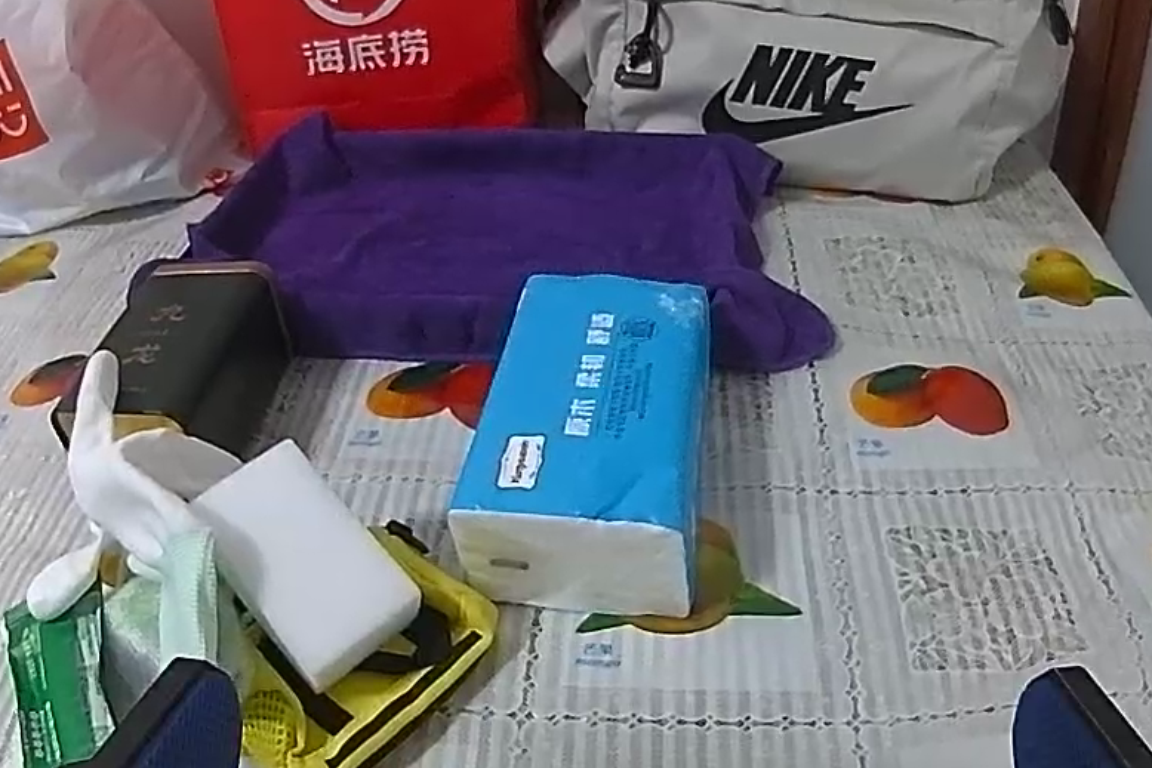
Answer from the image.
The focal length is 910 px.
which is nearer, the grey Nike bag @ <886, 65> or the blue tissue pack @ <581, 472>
the blue tissue pack

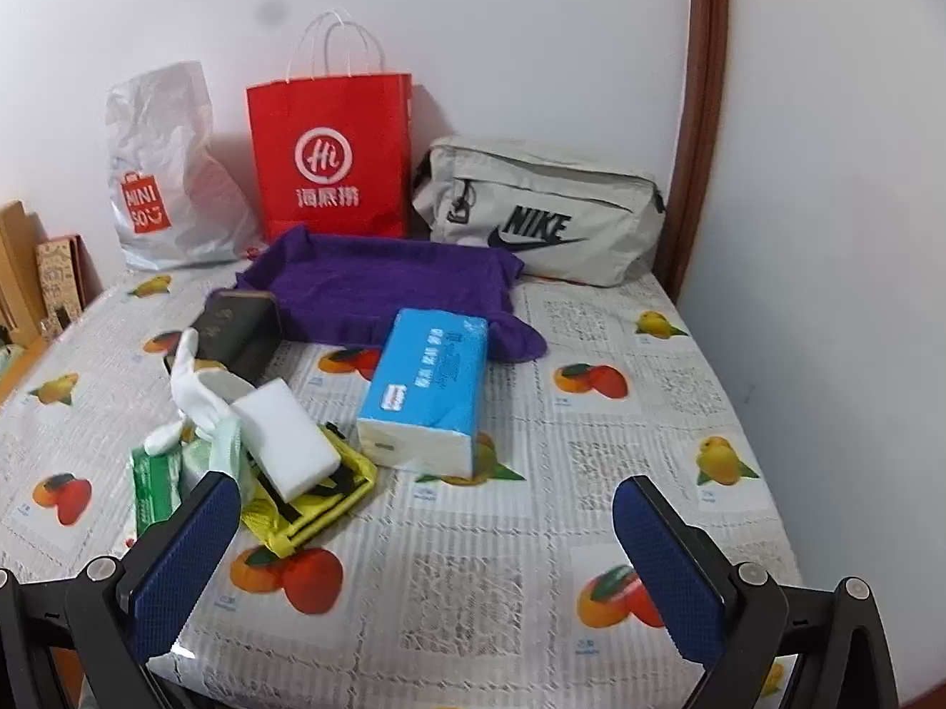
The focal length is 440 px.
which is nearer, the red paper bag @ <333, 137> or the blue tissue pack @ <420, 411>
the blue tissue pack

